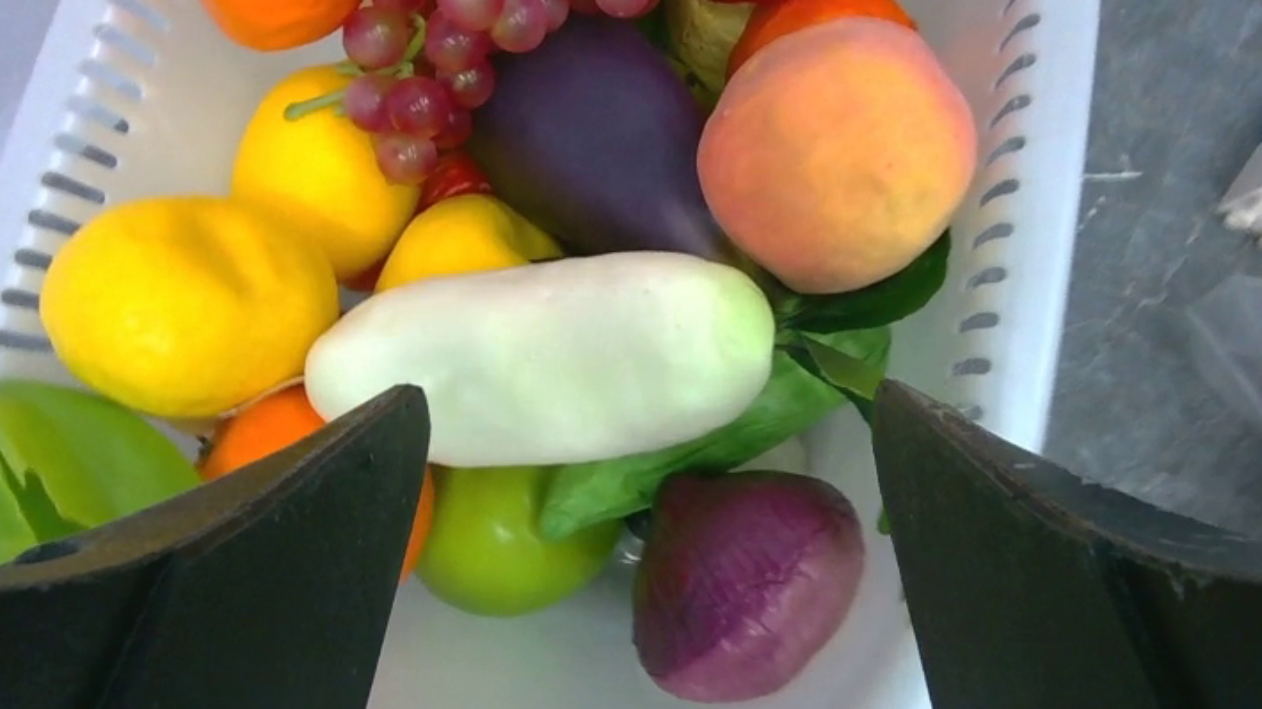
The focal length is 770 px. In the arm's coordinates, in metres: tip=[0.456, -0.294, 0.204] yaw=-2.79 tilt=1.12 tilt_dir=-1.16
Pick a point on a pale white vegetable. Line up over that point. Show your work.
Pale white vegetable: at (550, 356)
Going straight down, the gripper lands at: (673, 422)
Gap right in the picture ≈ -0.031 m
Gap up in the picture ≈ 0.017 m
Picture right, in the arm's axes = (cos(yaw), sin(yaw)) = (cos(-2.79), sin(-2.79)) = (-0.939, -0.344)
Picture up, in the arm's axes = (-sin(yaw), cos(yaw)) = (0.344, -0.939)
Move = gap right × picture right + gap up × picture up = -0.031 × (-0.939, -0.344) + 0.017 × (0.344, -0.939) = (0.035, -0.005) m
Target = tip + move = (0.456, -0.294) + (0.035, -0.005) = (0.491, -0.299) m
Distance to move = √(0.035² + (-0.005)²) = 0.035 m
Lined up before the move (within 0.02 m)? 0.035 ≥ 0.02, so no
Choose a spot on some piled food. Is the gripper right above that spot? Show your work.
Piled food: at (834, 143)
Going straight down, the gripper lands at: (673, 422)
Gap right in the picture ≈ 0.043 m
Gap up in the picture ≈ 0.065 m
Picture right, in the arm's axes = (cos(yaw), sin(yaw)) = (cos(-2.79), sin(-2.79)) = (-0.939, -0.344)
Picture up, in the arm's axes = (-sin(yaw), cos(yaw)) = (0.344, -0.939)
Move = gap right × picture right + gap up × picture up = 0.043 × (-0.939, -0.344) + 0.065 × (0.344, -0.939) = (-0.018, -0.076) m
Target = tip + move = (0.456, -0.294) + (-0.018, -0.076) = (0.438, -0.370) m
Distance to move = √((-0.018)² + (-0.076)²) = 0.078 m
Lined up (within 0.02 m)? 0.078 ≥ 0.02, so no
